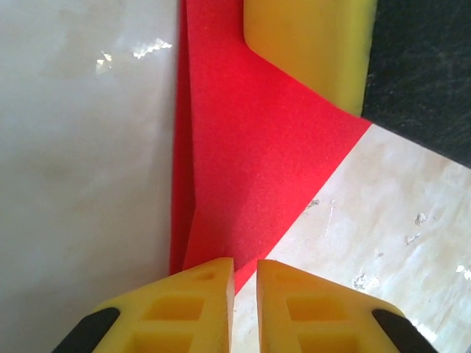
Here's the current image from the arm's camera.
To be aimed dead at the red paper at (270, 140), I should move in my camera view up.
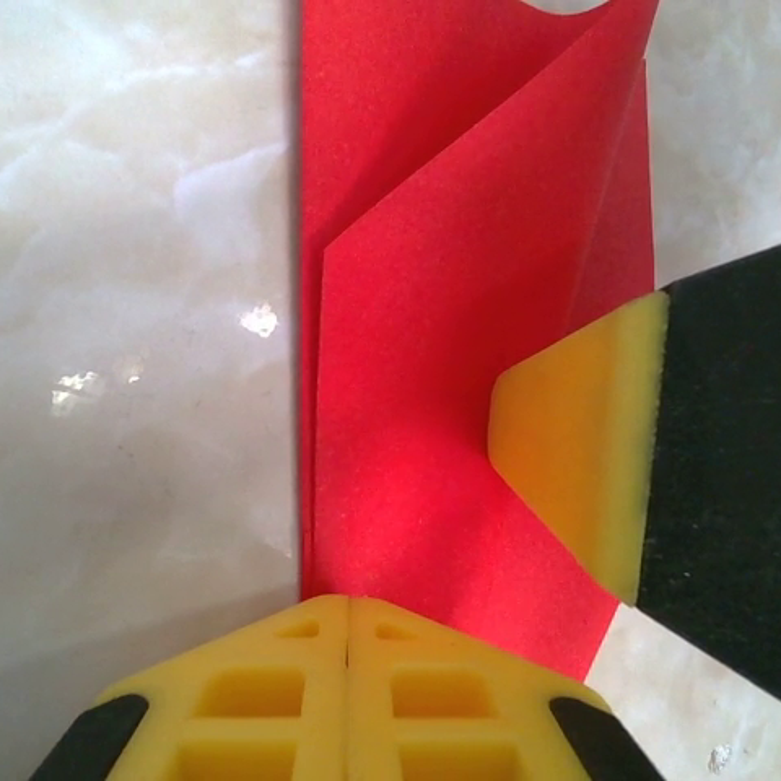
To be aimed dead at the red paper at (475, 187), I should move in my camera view up.
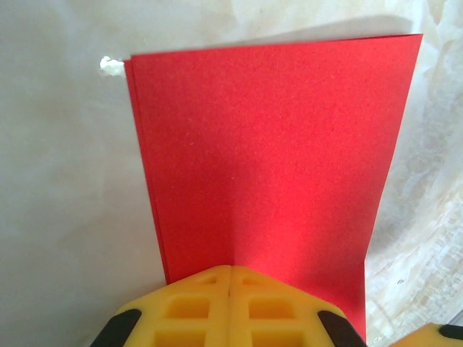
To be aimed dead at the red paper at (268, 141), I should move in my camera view up.
